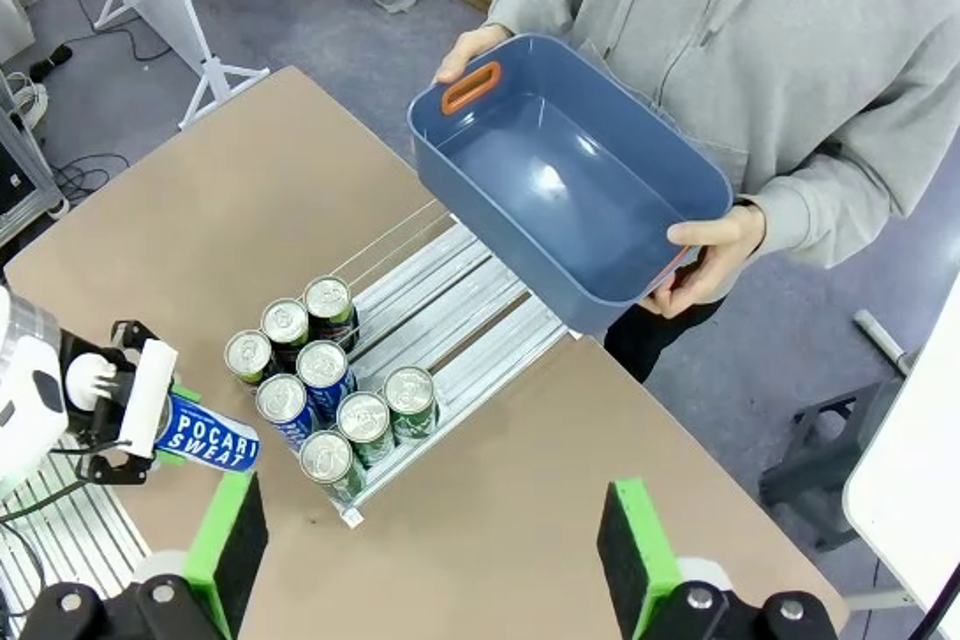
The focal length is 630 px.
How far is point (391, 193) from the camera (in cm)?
89.4
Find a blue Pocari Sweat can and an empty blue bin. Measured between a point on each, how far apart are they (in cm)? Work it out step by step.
Blue Pocari Sweat can: at (205, 432), depth ~ 54.0 cm
Empty blue bin: at (571, 175), depth ~ 65.4 cm
Gap in the image plane ~ 43.6 cm
Depth gap = 65.4 - 54.0 = 11.4 cm
Distance = sqrt(gap in the image plane**2 + depth gap**2) = sqrt(43.6**2 + 11.4**2) = 45.1 cm
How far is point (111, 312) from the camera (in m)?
0.828
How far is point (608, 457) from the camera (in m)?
0.723
